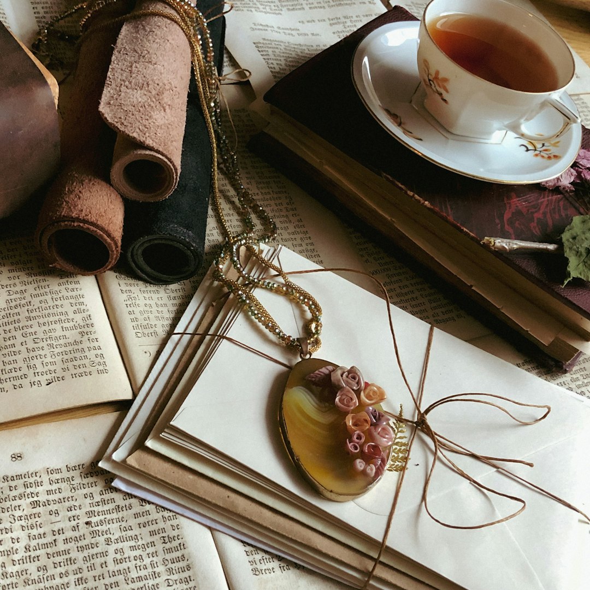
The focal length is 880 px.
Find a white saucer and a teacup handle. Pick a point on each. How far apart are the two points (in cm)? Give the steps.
White saucer: at (437, 143), depth ≈ 51.7 cm
Teacup handle: at (540, 137), depth ≈ 52.1 cm
Difference in the image plane ≈ 6.2 cm
Depth difference = 52.1 - 51.7 = 0.4 cm
Total distance = √(difference in the image plane² + depth difference²) = √(6.2² + 0.4²) = 6.2 cm
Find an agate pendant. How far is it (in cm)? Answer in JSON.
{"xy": [336, 429], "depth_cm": 44.1}
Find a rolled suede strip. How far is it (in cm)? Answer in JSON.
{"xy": [86, 167], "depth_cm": 46.2}
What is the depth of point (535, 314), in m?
0.505
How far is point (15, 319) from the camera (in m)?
0.465
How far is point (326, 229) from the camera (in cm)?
55.4
